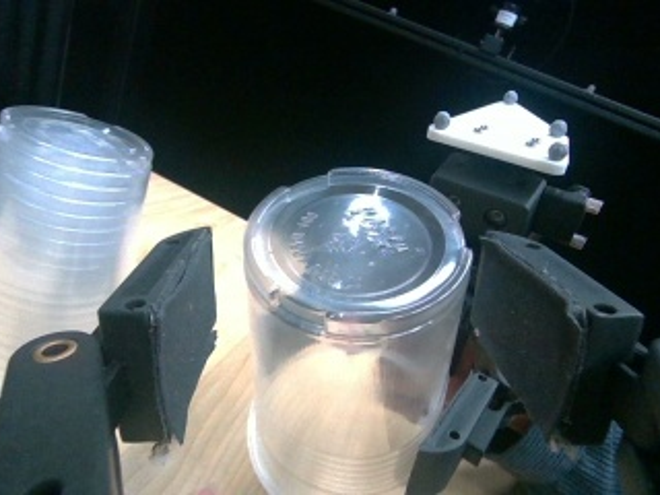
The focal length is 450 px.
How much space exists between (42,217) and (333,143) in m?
1.024

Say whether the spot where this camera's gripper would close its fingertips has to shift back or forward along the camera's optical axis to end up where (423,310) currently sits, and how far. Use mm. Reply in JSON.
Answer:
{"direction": "back", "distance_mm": 40}

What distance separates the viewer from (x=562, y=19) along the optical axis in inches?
41.06

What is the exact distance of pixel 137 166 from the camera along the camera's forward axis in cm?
15.4

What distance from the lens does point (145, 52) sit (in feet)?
4.122

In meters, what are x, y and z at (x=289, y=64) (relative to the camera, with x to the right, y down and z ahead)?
(-0.102, -0.456, 1.115)

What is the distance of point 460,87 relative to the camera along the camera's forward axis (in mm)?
997

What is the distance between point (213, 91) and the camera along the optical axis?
3.951ft

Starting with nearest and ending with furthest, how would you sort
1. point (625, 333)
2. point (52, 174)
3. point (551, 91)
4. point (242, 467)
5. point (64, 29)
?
1. point (625, 333)
2. point (52, 174)
3. point (242, 467)
4. point (551, 91)
5. point (64, 29)

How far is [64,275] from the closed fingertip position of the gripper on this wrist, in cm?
10.3

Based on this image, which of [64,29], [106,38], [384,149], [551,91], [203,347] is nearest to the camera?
[203,347]

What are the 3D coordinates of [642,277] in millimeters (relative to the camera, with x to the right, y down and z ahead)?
(657, 63, 976)

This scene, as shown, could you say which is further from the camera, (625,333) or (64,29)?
(64,29)

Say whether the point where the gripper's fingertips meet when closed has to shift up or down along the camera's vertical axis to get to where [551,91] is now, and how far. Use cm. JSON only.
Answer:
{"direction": "up", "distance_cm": 33.0}

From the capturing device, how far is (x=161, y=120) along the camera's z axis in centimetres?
128.9

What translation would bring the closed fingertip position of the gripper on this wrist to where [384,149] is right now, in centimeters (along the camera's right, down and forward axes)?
(12.7, -24.4, 97.5)

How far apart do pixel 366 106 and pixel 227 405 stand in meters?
0.896

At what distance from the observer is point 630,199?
950 millimetres

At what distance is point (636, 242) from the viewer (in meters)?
0.964

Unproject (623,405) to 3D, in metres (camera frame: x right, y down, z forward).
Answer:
(0.044, 0.024, 0.070)

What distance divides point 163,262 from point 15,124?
0.328 feet

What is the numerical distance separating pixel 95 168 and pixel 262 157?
3.554 feet

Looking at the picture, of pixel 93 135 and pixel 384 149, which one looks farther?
pixel 384 149

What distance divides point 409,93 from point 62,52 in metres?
2.109

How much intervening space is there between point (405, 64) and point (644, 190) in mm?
561

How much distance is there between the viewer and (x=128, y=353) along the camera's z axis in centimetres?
6.9
